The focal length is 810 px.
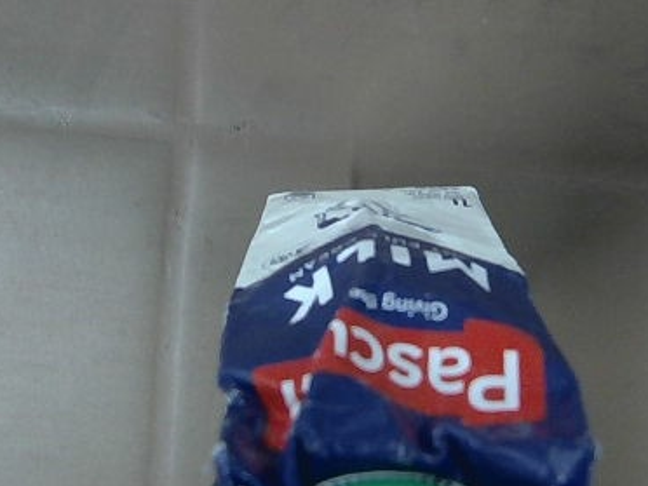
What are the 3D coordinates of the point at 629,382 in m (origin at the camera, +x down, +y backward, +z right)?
(0.060, -0.353, 0.132)

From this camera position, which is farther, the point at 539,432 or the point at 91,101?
the point at 91,101

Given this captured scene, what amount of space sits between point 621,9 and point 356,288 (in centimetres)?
22.9

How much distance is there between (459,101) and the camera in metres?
0.33

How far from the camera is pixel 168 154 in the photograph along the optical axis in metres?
0.34

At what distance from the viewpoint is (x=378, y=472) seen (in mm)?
120

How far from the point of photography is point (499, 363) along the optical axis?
0.442 feet

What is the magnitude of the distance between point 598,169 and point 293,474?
0.25 meters

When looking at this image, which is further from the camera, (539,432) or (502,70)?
(502,70)

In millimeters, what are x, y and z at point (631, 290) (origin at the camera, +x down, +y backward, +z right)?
(20, -345, 131)

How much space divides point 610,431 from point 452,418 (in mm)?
259

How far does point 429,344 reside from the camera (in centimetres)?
14.0

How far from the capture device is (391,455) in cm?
12.0

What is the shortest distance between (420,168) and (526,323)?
0.647ft

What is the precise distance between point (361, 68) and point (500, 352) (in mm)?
215

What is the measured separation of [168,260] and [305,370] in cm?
22.2

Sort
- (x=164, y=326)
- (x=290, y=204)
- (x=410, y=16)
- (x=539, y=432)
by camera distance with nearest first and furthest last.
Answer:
(x=539, y=432)
(x=290, y=204)
(x=410, y=16)
(x=164, y=326)

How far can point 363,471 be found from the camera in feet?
0.39

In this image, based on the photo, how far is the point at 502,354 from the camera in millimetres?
136

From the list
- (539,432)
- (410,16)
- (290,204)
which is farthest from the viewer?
(410,16)

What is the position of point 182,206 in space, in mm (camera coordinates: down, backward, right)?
(-16, -343, -60)

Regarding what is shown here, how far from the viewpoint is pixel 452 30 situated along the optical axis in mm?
327

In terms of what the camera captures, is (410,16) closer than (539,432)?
No
